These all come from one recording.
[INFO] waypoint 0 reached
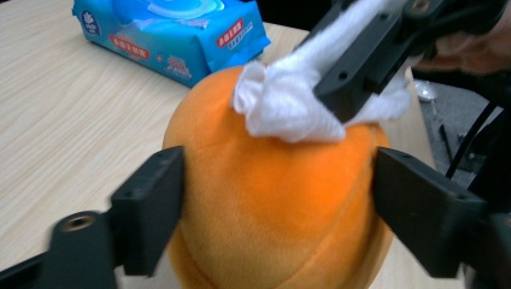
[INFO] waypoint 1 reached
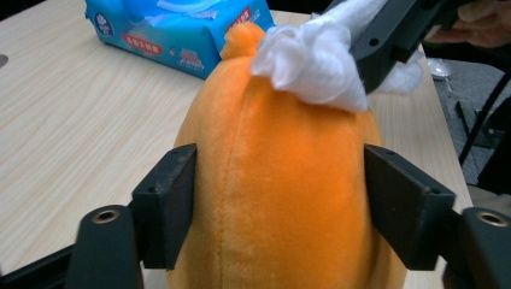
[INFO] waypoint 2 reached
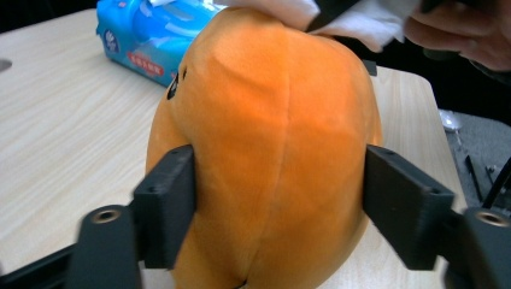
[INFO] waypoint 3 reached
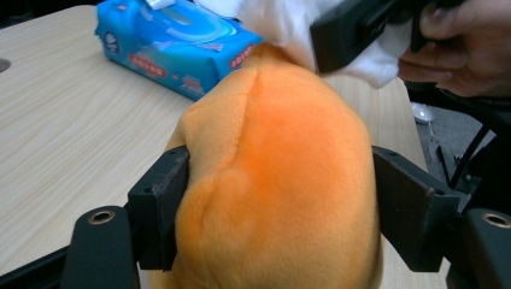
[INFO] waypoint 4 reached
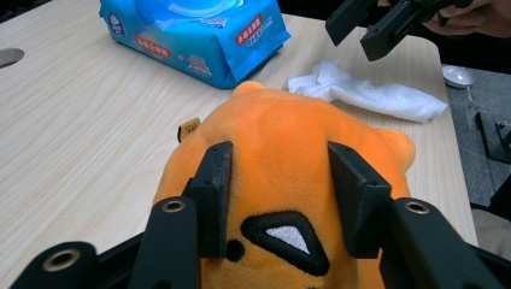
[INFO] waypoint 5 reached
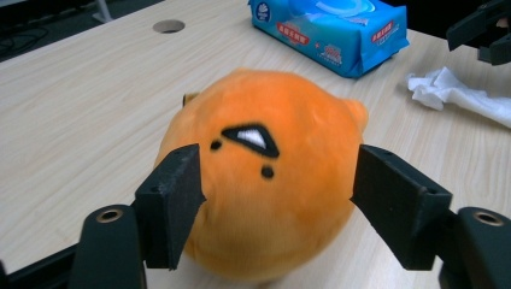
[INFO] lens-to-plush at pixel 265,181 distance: 0.12 m
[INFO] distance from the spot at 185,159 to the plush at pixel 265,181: 0.05 m
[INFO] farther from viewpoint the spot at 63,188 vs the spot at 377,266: The spot at 63,188
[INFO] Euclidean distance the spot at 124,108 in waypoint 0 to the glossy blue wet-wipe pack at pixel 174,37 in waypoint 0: 0.08 m
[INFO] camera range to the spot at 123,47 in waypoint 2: 0.30 m
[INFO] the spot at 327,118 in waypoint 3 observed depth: 0.08 m
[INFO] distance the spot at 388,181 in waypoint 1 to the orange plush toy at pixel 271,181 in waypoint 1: 0.04 m
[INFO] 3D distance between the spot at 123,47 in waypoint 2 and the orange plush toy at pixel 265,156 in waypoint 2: 0.29 m
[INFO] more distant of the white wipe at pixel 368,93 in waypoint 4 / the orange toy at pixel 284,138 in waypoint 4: The white wipe
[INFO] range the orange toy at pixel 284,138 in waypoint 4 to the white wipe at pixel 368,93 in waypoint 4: 0.19 m
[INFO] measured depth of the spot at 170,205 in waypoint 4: 0.07 m
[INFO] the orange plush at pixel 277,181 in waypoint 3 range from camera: 0.07 m
